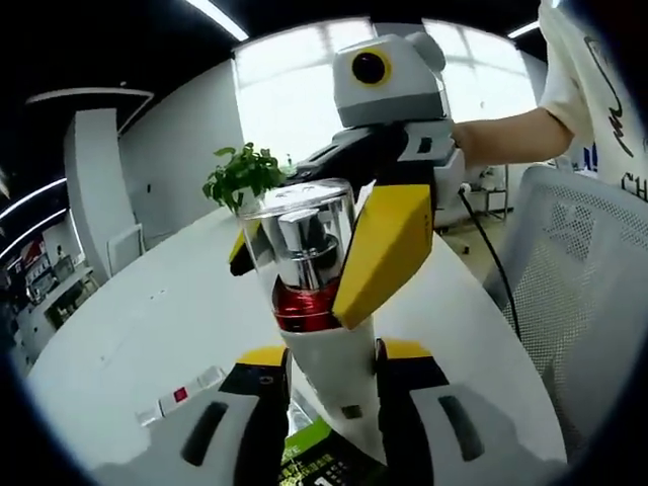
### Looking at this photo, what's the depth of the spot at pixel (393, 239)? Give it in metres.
0.056 metres.

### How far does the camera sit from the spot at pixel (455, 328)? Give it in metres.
0.181 metres.

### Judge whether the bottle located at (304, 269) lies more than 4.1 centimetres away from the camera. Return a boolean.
True

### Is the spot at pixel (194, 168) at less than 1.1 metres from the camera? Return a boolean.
False

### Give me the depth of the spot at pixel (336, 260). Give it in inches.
2.8 inches.

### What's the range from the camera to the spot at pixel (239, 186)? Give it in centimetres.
80.4 centimetres.

